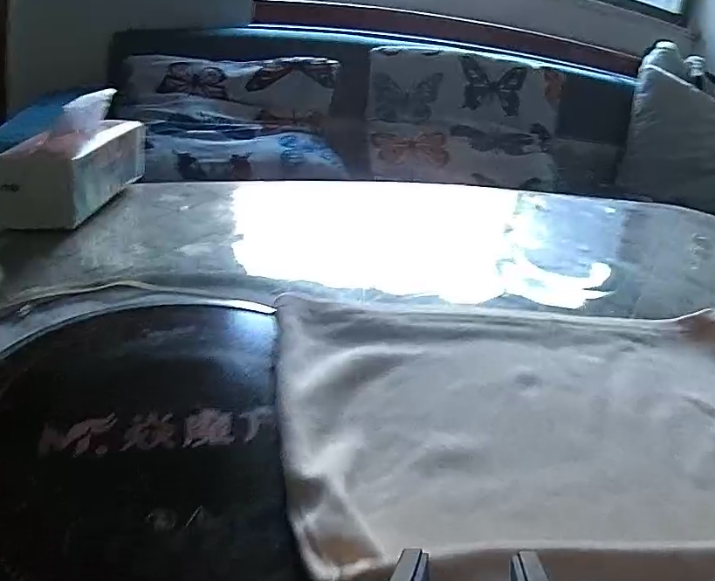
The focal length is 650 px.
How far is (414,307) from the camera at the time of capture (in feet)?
1.219

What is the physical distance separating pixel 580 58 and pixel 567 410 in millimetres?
2534

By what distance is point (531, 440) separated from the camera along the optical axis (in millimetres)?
270

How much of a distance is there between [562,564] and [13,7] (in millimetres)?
2066

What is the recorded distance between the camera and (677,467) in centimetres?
25.7

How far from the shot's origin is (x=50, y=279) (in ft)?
1.248

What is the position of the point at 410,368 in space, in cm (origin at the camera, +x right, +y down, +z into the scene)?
(2.6, 3.8, 31.7)

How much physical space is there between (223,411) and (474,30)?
2370mm

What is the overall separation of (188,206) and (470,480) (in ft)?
1.134

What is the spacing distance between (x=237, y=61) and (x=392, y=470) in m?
1.708

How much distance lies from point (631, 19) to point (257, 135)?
1.957m

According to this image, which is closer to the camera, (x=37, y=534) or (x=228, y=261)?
(x=37, y=534)

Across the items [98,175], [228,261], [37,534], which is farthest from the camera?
[98,175]

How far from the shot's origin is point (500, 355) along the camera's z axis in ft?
1.097

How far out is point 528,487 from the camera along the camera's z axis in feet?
0.789

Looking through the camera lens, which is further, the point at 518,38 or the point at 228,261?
the point at 518,38

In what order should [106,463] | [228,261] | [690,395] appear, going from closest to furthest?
[106,463] → [690,395] → [228,261]

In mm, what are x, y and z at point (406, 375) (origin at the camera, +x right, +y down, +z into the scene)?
(23, 41, 310)

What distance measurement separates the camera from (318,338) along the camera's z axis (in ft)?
1.080

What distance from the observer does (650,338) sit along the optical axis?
1.210 feet

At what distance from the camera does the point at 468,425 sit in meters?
0.276

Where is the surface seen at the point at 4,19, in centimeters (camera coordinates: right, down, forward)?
(-108.9, -85.6, 164.2)

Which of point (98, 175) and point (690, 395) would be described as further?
point (98, 175)
